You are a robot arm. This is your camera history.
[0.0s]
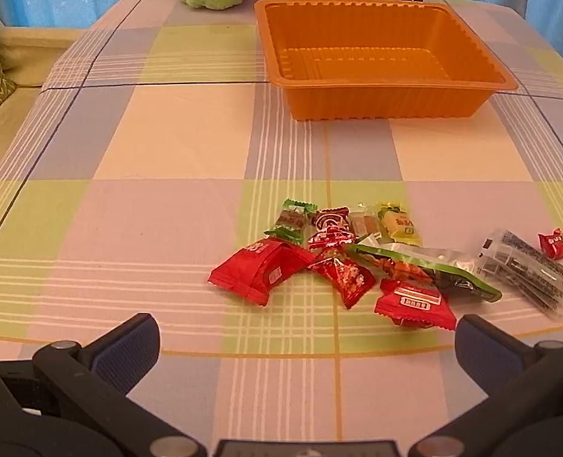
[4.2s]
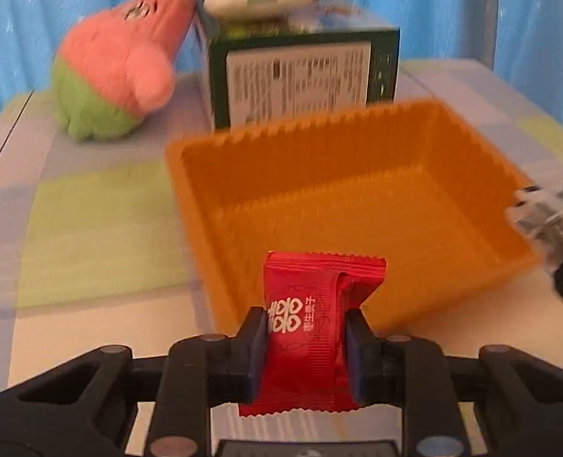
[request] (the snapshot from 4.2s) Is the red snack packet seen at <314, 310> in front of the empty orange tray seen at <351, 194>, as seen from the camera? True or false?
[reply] true
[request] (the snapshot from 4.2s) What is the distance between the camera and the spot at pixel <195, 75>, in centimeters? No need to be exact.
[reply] 64
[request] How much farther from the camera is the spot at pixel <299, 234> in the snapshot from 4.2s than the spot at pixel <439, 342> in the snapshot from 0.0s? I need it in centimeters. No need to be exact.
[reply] 8
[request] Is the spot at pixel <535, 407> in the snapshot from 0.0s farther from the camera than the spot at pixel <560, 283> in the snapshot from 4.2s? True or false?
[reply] false
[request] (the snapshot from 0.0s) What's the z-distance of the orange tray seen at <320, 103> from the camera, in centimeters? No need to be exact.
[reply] 45
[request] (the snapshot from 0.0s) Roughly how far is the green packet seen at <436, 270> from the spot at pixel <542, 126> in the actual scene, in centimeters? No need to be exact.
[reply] 32
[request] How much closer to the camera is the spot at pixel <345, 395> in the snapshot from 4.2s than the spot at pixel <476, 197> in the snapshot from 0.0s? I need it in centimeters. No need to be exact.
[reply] 27
